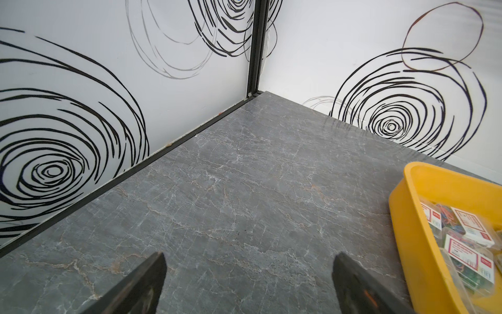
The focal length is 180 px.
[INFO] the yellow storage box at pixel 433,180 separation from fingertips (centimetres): 36
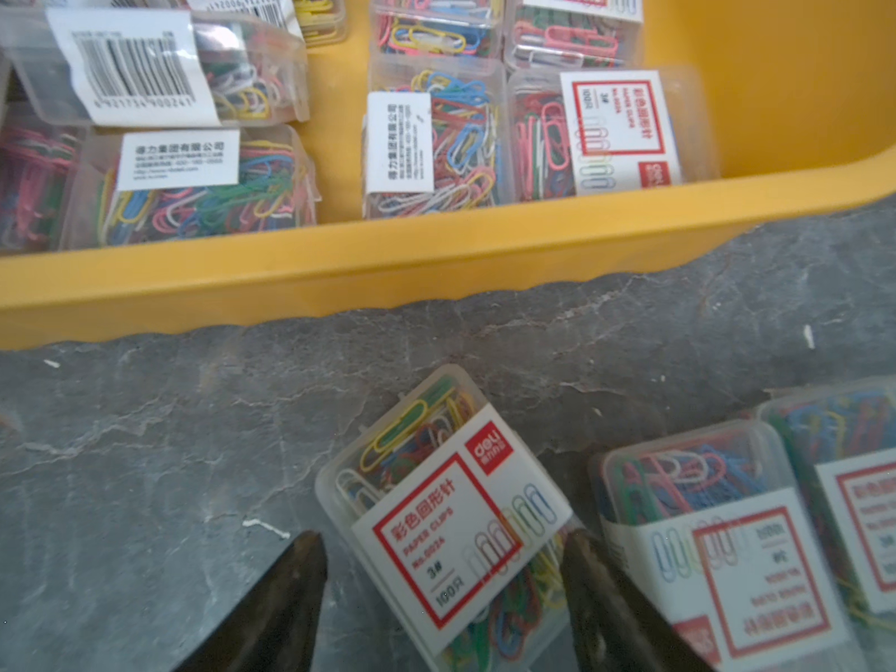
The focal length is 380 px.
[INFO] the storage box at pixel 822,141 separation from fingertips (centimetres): 15
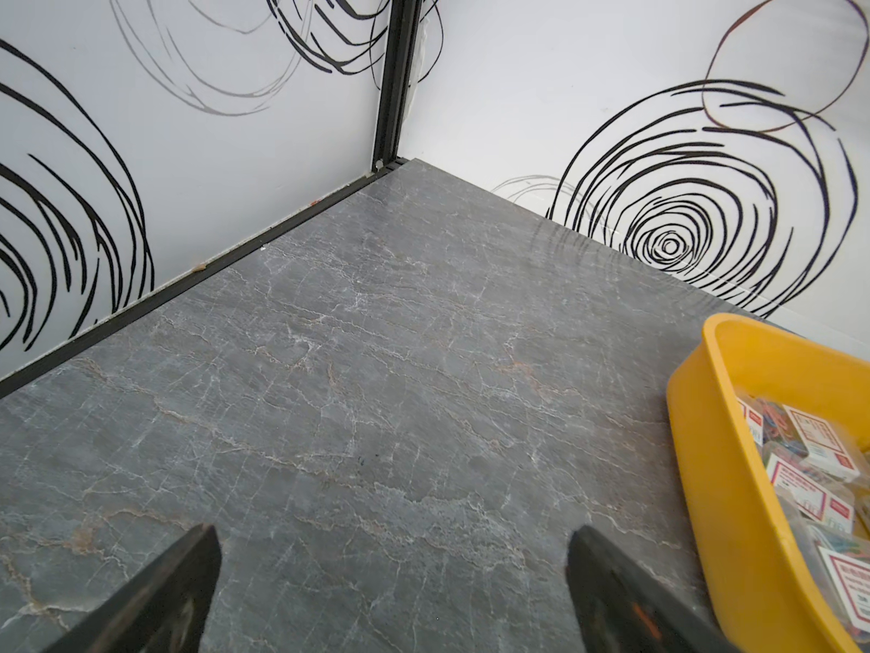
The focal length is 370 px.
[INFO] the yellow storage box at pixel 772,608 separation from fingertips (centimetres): 21
